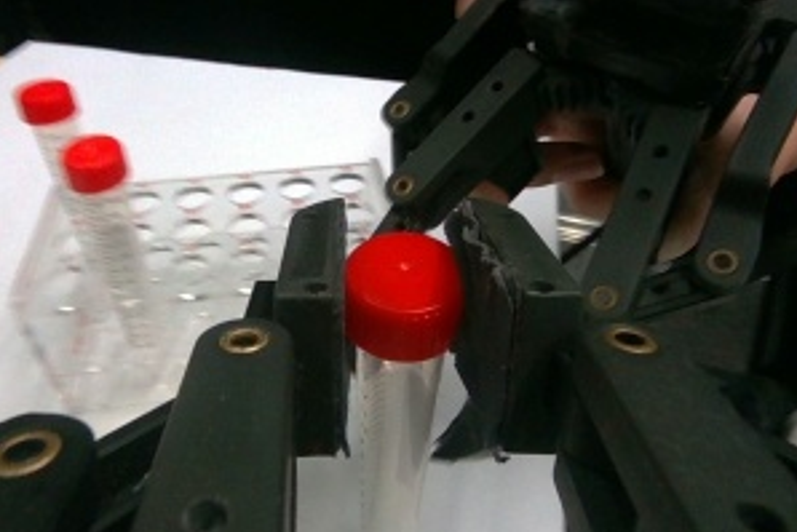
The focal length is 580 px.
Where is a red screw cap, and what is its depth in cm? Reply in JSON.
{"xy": [46, 102], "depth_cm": 22.5}
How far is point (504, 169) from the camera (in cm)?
16.8
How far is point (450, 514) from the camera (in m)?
0.228
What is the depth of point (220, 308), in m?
0.234
